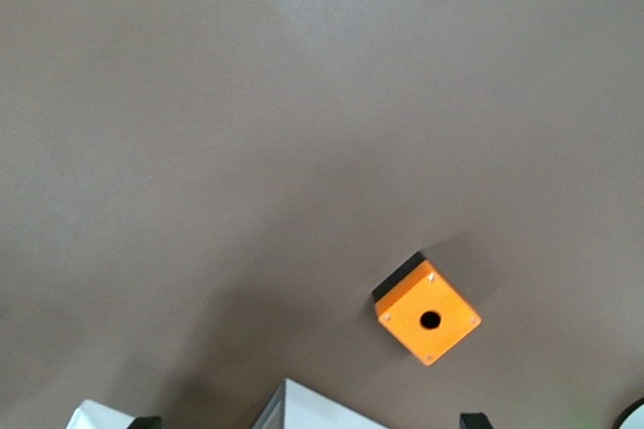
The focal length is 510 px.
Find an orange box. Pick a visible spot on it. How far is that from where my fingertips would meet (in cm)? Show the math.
Where the fingertips would meet: pixel (311, 424), depth ≈ 16.4 cm
Orange box: pixel (421, 309), depth ≈ 49.3 cm
Ahead = object depth - fingertip depth = 49.3 - 16.4 = 32.9 cm
Right of the fingertips ≈ 8.6 cm
Down from the fingertips ≈ 0.8 cm
Total distance = sqrt(ahead^2 + right^2 + down^2) = sqrt(32.9^2 + 8.6^2 + 0.8^2) = 34.0 cm
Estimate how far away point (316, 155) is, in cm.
50.3
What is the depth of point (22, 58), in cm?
45.8
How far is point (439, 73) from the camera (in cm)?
48.5
